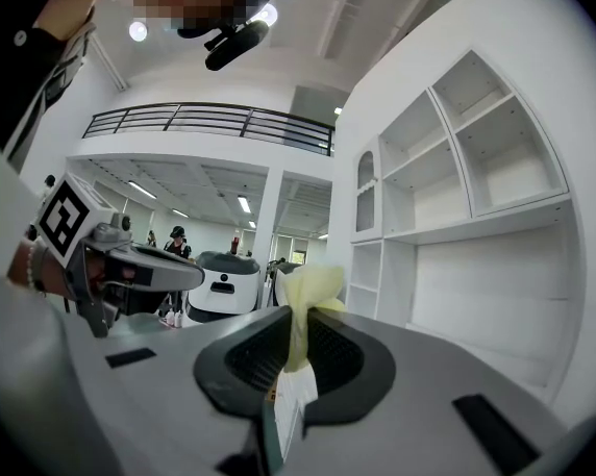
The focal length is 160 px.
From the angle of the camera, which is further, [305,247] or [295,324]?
[305,247]

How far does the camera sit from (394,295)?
26.79 inches

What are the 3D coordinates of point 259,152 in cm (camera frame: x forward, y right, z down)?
(207.3, -55.6, -123.8)

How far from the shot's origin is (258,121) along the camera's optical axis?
7.650ft

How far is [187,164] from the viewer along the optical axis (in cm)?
215.0

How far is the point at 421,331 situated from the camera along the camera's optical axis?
0.58m

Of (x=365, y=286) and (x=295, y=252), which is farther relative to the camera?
(x=295, y=252)

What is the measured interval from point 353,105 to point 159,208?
20.941ft

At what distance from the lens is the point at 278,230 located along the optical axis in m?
4.98

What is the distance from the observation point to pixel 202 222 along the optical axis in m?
4.84

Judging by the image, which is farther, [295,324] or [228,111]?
[228,111]

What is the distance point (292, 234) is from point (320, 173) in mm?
2882

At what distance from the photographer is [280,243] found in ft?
16.59

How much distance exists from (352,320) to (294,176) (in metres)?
2.42

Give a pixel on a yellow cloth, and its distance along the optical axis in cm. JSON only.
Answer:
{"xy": [306, 290], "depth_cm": 10.5}

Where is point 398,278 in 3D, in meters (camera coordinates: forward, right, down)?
(0.695, 0.501, 0.207)

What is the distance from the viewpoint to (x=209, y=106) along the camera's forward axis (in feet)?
7.02

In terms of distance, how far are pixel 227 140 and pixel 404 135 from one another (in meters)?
2.27
